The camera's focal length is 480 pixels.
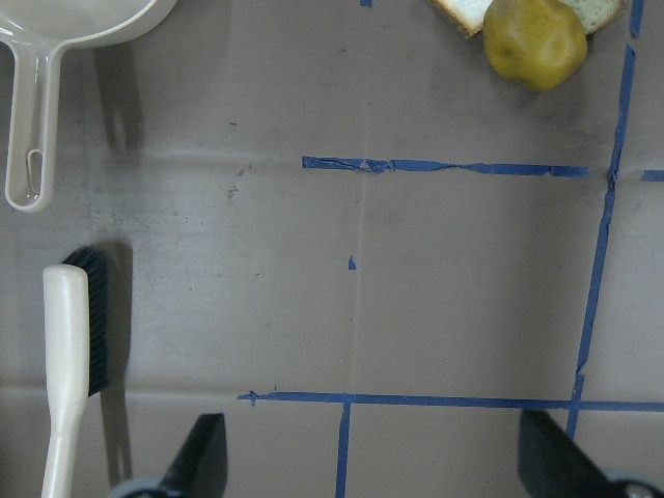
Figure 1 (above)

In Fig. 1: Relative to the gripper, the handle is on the left.
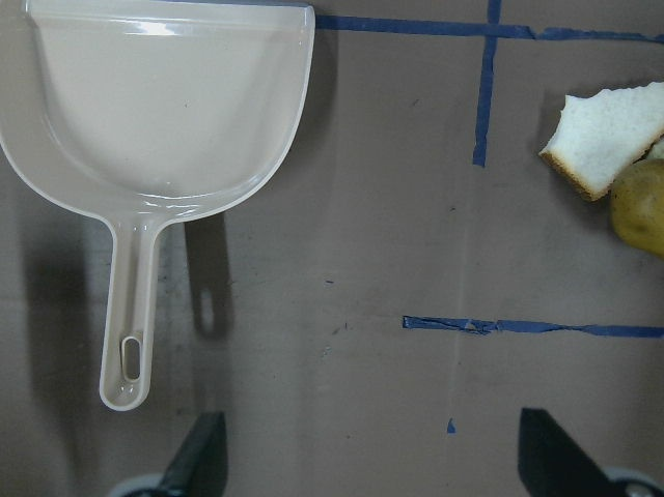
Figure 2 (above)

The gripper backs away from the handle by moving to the right.
